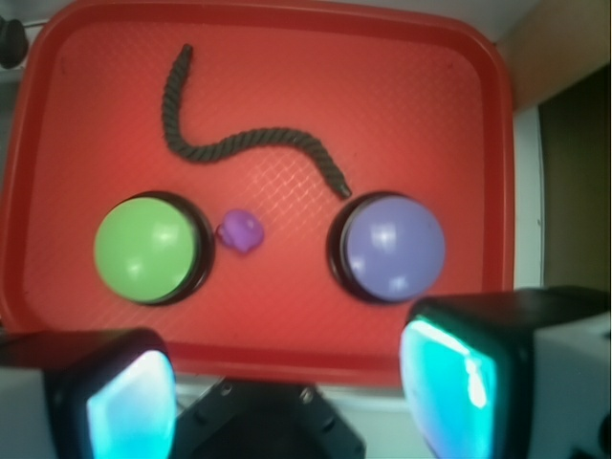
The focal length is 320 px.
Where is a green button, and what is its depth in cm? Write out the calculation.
Location: (145, 248)
Endpoints: (112, 289), (176, 209)
Span in the image = √((176 - 112)² + (289 - 209)²) = 102 px
Real span ≈ 7.3 cm
Distance = focal length · real span / span in the image = 320 · 7.3 / 102 = 22.9 cm
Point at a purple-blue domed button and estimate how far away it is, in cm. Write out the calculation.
Location: (385, 241)
Endpoints: (328, 247), (444, 247)
Span in the image = 444 - 328 = 116 px
Real span ≈ 8.3 cm
Distance = focal length · real span / span in the image = 320 · 8.3 / 116 = 22.9 cm
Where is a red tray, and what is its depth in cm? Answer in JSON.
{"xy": [403, 93], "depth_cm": 26.8}
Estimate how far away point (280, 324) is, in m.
0.248
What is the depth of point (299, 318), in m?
0.249
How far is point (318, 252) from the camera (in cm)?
25.2
